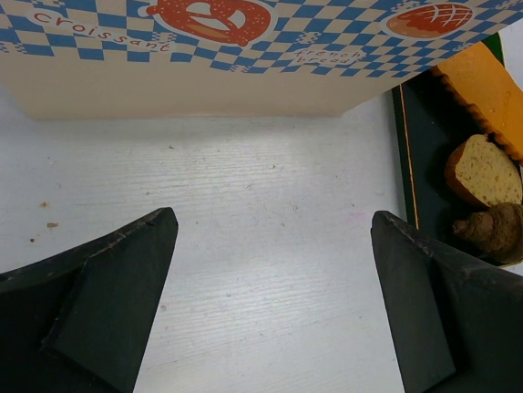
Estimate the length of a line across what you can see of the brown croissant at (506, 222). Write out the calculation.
Physical size ≈ 6.3 cm
Edges: (488, 252), (518, 204)
Size in pixels = √((518 − 488)² + (252 − 204)²) = 57 px
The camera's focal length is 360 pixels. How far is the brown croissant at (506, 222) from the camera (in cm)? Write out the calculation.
Distance = focal length × physical size / size in pixels = 360 × 6.3 / 57 = 39.8 cm
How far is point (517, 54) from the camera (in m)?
0.515
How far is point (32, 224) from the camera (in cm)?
25.9
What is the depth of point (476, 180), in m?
0.411
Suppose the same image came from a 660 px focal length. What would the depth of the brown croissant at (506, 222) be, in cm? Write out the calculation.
Distance = focal length × physical size / size in pixels = 660 × 6.3 / 57 = 72.9 cm
